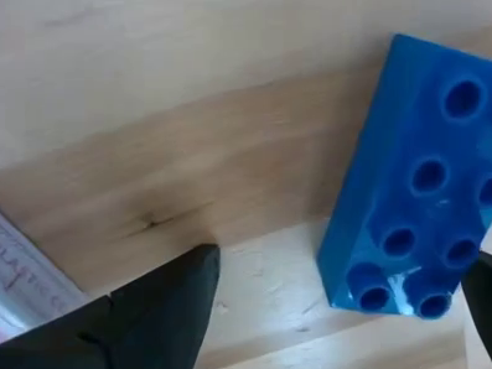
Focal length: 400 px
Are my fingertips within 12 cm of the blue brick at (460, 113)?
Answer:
Yes
